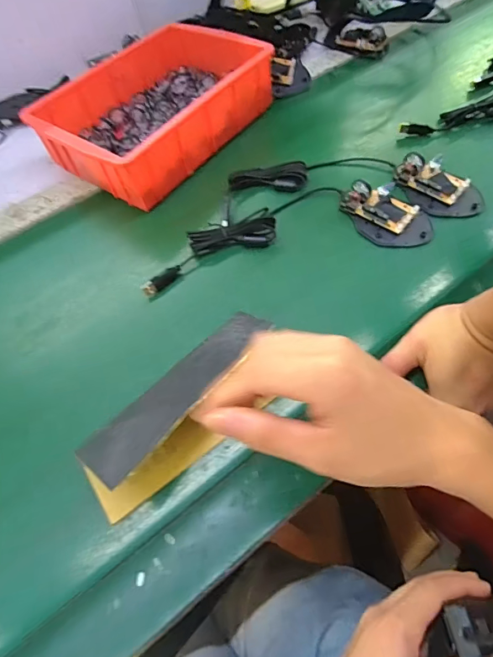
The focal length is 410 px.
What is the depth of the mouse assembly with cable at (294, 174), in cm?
50.9
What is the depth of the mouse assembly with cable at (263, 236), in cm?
46.8
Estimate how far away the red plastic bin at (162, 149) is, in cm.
56.4
